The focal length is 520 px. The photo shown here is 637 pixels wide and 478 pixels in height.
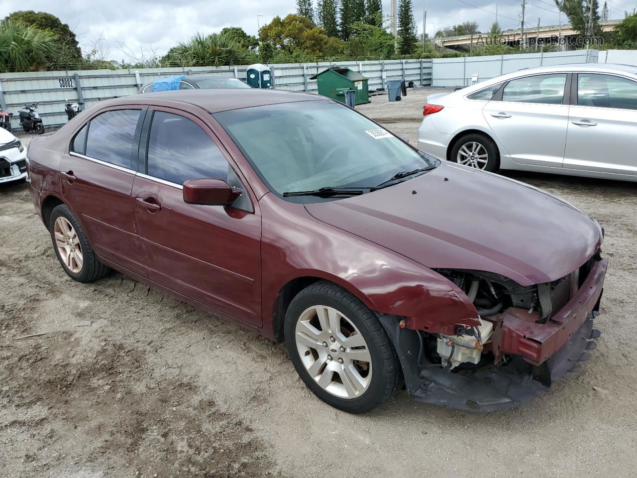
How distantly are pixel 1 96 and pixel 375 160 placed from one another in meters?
16.0

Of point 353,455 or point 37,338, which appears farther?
point 37,338

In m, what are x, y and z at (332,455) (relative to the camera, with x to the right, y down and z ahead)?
(0.07, 1.04, 2.49)

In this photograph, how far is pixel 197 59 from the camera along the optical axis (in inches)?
907

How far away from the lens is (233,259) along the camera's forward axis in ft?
9.70

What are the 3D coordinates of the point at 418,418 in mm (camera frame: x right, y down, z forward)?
(525, 939, 2717)

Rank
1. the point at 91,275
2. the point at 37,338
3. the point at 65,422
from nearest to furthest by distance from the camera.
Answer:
the point at 65,422 → the point at 37,338 → the point at 91,275

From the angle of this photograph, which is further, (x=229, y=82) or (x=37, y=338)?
(x=229, y=82)

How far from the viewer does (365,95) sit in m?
20.9

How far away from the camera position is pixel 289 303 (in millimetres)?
2861

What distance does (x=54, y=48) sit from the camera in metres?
18.3

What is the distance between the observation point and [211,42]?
76.0 ft

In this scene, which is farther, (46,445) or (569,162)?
(569,162)

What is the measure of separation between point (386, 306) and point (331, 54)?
164 ft

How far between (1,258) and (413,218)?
4.52m

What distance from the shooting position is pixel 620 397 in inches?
109

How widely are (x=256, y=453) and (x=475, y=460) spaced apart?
40.8 inches

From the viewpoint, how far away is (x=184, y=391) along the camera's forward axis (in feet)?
9.96

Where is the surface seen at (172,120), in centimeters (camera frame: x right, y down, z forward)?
(-95, -77, 338)

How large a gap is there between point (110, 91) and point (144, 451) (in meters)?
18.5

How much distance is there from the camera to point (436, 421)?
8.83 feet

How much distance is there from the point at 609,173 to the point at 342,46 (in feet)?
166

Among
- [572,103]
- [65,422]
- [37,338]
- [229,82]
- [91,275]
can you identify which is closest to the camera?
[65,422]
